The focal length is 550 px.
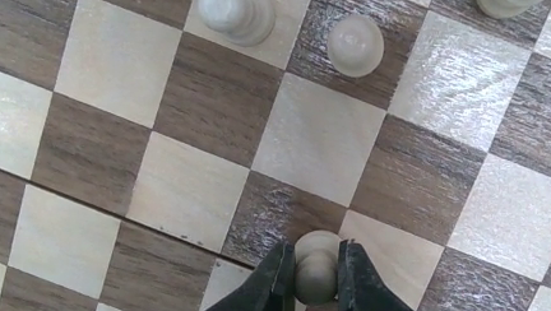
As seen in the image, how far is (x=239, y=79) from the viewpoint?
15.9 cm

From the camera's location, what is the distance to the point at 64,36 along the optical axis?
16.6 centimetres

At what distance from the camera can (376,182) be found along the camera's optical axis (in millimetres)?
157

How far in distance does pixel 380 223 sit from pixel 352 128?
0.029 m

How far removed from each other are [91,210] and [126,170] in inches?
0.69

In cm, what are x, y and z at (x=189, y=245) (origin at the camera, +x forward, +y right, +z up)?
(17.0, -2.5, -2.7)

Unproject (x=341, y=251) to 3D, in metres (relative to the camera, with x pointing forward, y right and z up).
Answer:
(0.136, 0.017, -0.024)

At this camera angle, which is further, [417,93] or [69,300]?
[69,300]

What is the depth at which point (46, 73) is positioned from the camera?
16.9 cm

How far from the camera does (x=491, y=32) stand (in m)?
0.145

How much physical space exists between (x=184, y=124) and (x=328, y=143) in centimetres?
4.2

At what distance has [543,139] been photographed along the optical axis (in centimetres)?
14.7

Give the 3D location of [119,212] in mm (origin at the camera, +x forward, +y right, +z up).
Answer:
(172, -46, -17)

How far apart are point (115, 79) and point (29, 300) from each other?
7.6cm

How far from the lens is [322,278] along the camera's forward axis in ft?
0.419

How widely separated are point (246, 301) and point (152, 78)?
86 millimetres

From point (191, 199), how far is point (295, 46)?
5.4 centimetres

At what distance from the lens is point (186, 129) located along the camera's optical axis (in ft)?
0.539

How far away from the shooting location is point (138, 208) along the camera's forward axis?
0.560 ft

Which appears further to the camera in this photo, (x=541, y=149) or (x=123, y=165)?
(x=123, y=165)
